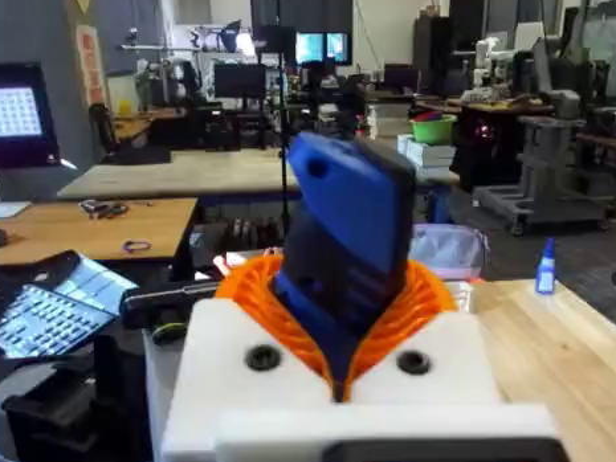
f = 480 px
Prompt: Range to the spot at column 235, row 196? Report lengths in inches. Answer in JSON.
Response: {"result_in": 77.7}

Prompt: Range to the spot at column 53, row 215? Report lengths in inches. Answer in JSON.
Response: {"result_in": 66.5}

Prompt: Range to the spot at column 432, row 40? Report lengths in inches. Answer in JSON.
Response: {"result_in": 197.1}

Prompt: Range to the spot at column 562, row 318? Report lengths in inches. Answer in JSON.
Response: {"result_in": 33.6}

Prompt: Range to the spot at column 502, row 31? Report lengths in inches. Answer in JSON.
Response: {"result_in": 200.0}

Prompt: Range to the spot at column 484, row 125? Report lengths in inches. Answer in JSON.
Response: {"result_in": 170.1}

